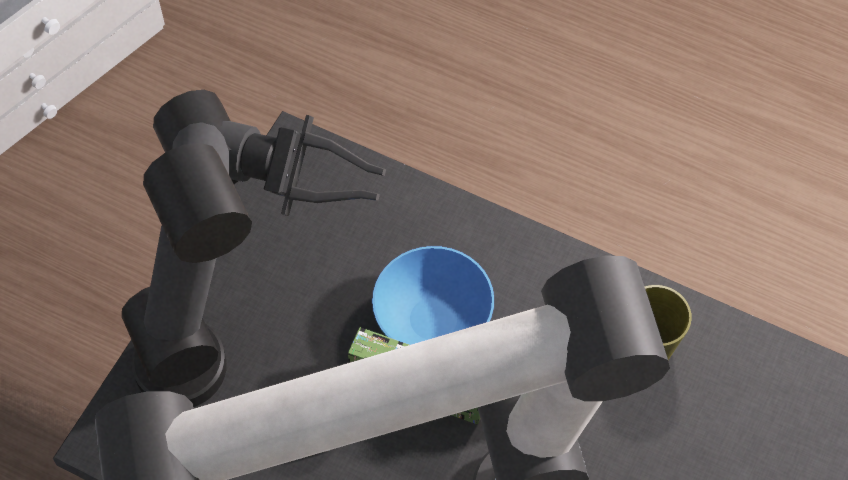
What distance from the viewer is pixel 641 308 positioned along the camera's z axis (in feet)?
5.601

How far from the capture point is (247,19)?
332.4 cm

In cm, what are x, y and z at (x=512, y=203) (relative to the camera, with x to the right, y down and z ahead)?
(16.8, -6.9, 311.0)

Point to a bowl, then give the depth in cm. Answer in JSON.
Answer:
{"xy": [431, 295], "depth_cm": 229.4}

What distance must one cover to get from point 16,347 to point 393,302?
0.994m

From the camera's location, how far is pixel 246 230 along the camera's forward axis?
1.918 meters

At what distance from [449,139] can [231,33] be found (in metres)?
0.507

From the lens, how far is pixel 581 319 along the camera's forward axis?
169.9 cm

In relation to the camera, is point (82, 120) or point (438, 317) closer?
point (438, 317)

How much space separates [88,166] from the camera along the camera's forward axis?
3.160m

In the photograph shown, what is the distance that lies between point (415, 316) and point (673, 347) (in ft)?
1.183

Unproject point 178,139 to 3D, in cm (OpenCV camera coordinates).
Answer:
(-31.2, -12.8, 208.0)

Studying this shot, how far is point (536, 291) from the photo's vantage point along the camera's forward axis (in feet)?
7.548

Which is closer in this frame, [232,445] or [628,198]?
[232,445]

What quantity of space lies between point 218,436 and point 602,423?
0.650m

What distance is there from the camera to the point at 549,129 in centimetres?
319.0

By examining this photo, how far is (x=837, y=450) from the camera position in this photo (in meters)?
2.182

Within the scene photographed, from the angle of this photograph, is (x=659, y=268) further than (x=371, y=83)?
No
